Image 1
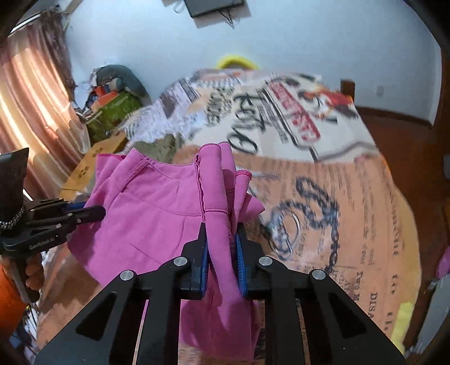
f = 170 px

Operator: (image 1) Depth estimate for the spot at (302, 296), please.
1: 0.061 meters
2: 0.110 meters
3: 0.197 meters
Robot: 1: 0.061 meters
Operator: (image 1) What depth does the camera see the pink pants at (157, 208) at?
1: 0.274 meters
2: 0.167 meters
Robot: 2: 0.167 meters
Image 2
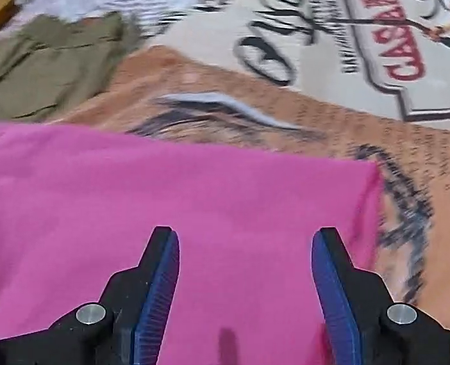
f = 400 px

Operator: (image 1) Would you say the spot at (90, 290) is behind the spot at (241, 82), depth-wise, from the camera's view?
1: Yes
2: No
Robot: 2: No
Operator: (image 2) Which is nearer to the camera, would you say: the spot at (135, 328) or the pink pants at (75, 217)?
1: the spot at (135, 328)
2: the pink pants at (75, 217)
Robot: 1: the spot at (135, 328)
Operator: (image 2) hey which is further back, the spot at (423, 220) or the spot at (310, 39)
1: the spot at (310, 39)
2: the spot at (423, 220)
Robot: 1: the spot at (310, 39)
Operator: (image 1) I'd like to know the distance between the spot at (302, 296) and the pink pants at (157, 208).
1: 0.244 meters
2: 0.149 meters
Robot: 2: 0.149 meters
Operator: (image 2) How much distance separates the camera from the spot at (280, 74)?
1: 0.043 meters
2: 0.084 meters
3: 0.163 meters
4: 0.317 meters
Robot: 4: 0.317 meters
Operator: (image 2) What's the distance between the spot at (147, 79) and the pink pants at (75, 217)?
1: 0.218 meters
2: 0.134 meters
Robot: 2: 0.134 meters
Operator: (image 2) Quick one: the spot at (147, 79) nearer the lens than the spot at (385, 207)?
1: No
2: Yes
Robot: 1: No
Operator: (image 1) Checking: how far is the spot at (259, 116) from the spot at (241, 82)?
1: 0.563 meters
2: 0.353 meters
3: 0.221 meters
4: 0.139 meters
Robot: 3: 0.221 meters
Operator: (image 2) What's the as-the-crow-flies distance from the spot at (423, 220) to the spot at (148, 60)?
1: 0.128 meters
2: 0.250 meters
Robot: 2: 0.250 meters
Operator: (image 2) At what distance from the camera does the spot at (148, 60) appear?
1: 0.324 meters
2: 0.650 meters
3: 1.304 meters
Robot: 1: 0.324 meters
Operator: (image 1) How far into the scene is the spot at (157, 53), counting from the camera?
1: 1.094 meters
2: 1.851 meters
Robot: 1: 1.094 meters
